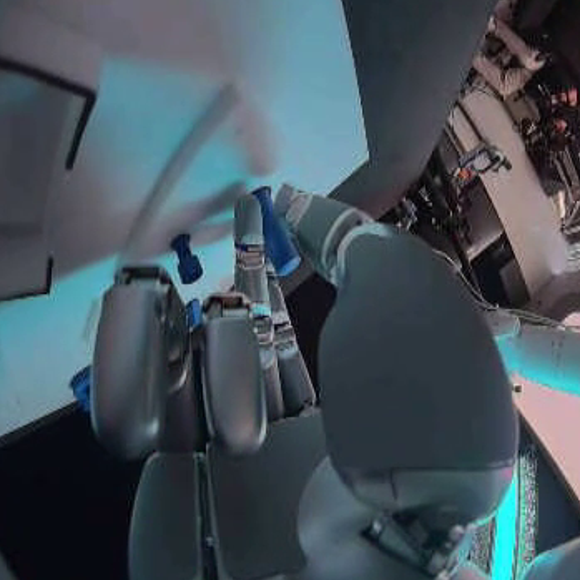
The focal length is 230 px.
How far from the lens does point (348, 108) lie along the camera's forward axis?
0.404 feet

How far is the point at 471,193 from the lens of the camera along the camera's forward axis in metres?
1.07

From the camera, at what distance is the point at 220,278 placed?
220mm

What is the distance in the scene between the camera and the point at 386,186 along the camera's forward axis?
0.35 m

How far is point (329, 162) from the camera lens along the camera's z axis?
169mm

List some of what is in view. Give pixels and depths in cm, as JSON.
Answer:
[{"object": "small blue peg", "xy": [273, 230], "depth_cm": 13.1}]

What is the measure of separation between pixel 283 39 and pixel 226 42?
0.075 ft

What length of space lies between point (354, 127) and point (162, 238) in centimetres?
14.3

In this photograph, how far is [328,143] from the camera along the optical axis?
0.476ft

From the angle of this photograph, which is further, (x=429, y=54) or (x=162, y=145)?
(x=429, y=54)

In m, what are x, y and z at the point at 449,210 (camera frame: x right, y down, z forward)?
(0.393, -0.160, 0.451)

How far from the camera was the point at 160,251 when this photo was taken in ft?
0.40

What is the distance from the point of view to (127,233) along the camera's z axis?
0.09m

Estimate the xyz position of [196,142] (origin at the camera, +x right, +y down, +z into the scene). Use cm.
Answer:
(-4.0, -4.9, 8.3)

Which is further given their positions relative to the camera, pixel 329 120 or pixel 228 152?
pixel 329 120

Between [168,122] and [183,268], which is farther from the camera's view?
[183,268]

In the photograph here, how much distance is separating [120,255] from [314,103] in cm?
12.3

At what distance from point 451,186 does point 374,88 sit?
507 millimetres
